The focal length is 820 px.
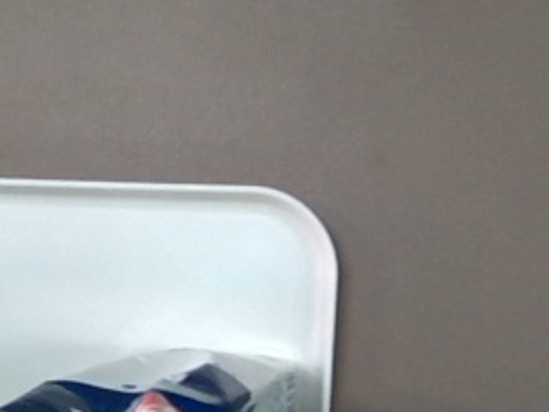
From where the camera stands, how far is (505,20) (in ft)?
1.102

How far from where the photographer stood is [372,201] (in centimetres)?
33.2

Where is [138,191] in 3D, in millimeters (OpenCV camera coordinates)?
(-56, -6, 334)

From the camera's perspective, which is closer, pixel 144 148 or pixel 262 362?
pixel 262 362

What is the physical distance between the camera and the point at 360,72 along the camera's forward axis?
0.338m

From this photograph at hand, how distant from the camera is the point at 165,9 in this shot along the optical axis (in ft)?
1.138

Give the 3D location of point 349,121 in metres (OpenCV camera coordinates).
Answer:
(0.029, -0.033, 0.336)

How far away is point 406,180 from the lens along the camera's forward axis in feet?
1.090

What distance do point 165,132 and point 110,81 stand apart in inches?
1.27

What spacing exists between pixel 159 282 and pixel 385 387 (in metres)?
0.101

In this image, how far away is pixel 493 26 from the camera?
336 millimetres

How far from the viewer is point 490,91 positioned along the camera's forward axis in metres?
0.333

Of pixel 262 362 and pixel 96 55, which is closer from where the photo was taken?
pixel 262 362

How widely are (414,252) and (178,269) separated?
9.5cm

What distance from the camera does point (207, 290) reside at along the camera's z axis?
331 mm

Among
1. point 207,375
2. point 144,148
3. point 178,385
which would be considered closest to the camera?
point 178,385

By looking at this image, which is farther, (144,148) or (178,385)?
(144,148)

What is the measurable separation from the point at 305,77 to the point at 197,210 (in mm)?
69

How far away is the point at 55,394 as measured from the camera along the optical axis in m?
0.213

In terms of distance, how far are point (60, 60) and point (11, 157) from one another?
1.81 inches

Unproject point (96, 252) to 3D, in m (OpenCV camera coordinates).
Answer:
(-0.075, 0.019, 0.336)

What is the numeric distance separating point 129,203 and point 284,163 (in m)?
0.065

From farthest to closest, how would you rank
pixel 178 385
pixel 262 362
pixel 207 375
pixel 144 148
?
pixel 144 148, pixel 262 362, pixel 207 375, pixel 178 385
